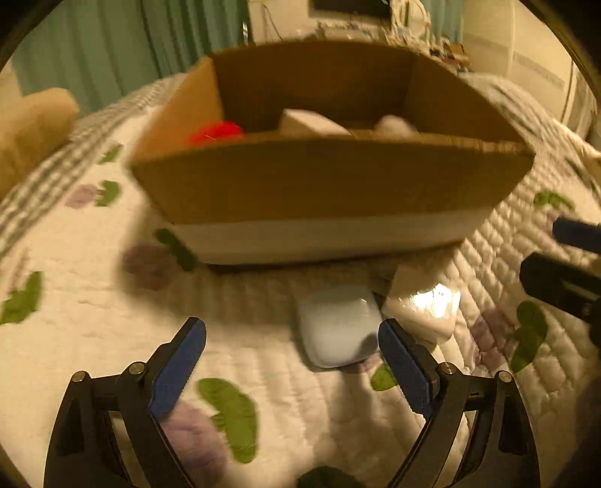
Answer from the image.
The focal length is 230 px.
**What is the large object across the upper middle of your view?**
It is an open cardboard box with a few things inside.

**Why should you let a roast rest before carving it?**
Resting helps the meat hold on to its juices, so less runs out when it is cut.

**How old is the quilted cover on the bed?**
I can't tell its age from here.

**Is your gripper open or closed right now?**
My gripper is open, with its two fingers spread well apart.

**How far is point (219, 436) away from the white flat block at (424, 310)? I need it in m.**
0.137m

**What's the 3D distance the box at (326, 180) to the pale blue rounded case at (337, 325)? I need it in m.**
0.080m

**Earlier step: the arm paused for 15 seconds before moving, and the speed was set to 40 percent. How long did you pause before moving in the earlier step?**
I paused for 15 seconds.

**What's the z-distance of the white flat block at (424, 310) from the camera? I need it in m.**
0.123m

